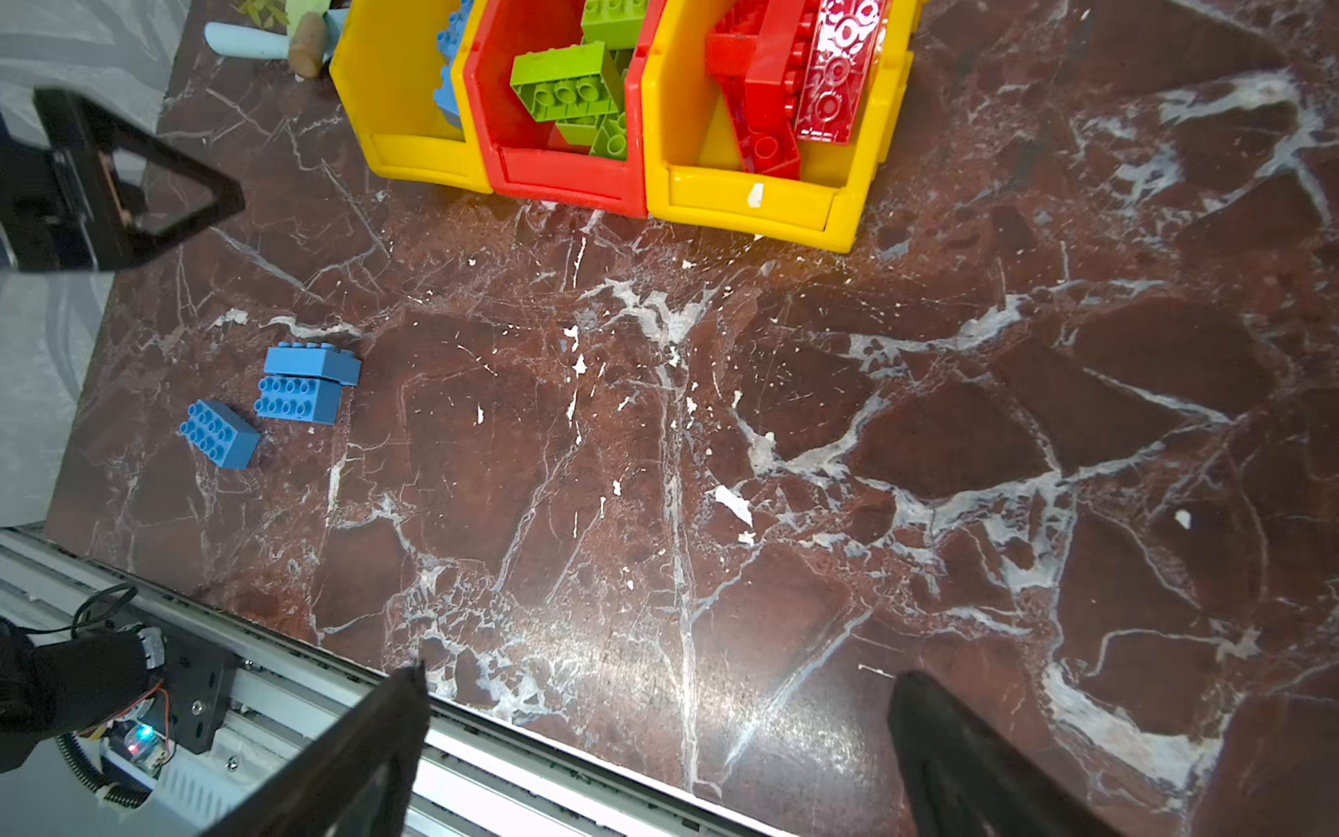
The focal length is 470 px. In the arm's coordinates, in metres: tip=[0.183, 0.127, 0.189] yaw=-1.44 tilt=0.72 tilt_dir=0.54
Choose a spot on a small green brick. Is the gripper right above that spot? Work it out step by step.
Small green brick: at (565, 82)
Going straight down, the gripper lands at: (754, 577)
Error right in the image ≈ -0.097 m
Error up in the image ≈ 0.280 m
Image right, in the arm's axes = (cos(yaw), sin(yaw)) = (cos(-1.44), sin(-1.44)) = (0.130, -0.991)
Image up, in the arm's axes = (-sin(yaw), cos(yaw)) = (0.991, 0.130)
Move = error right × image right + error up × image up = -0.097 × (0.130, -0.991) + 0.280 × (0.991, 0.130) = (0.265, 0.133) m
New position = tip + move = (0.183, 0.127) + (0.265, 0.133) = (0.448, 0.260) m
Length of the move = √(0.265² + 0.133²) = 0.297 m
Lined up (within 0.02 m)? 0.297 ≥ 0.02, so no
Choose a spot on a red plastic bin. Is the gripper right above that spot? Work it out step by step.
Red plastic bin: at (537, 167)
Going straight down, the gripper lands at: (754, 577)
Error right in the image ≈ -0.123 m
Error up in the image ≈ 0.239 m
Image right, in the arm's axes = (cos(yaw), sin(yaw)) = (cos(-1.44), sin(-1.44)) = (0.130, -0.991)
Image up, in the arm's axes = (-sin(yaw), cos(yaw)) = (0.991, 0.130)
Move = error right × image right + error up × image up = -0.123 × (0.130, -0.991) + 0.239 × (0.991, 0.130) = (0.221, 0.153) m
New position = tip + move = (0.183, 0.127) + (0.221, 0.153) = (0.404, 0.280) m
Length of the move = √(0.221² + 0.153²) = 0.269 m
Lined up (within 0.02 m)? 0.269 ≥ 0.02, so no
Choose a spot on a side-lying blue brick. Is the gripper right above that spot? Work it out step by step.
Side-lying blue brick: at (300, 399)
Going straight down, the gripper lands at: (754, 577)
Error right in the image ≈ -0.345 m
Error up in the image ≈ 0.117 m
Image right, in the arm's axes = (cos(yaw), sin(yaw)) = (cos(-1.44), sin(-1.44)) = (0.130, -0.991)
Image up, in the arm's axes = (-sin(yaw), cos(yaw)) = (0.991, 0.130)
Move = error right × image right + error up × image up = -0.345 × (0.130, -0.991) + 0.117 × (0.991, 0.130) = (0.071, 0.357) m
New position = tip + move = (0.183, 0.127) + (0.071, 0.357) = (0.254, 0.484) m
Length of the move = √(0.071² + 0.357²) = 0.364 m
Lined up (within 0.02 m)? 0.364 ≥ 0.02, so no
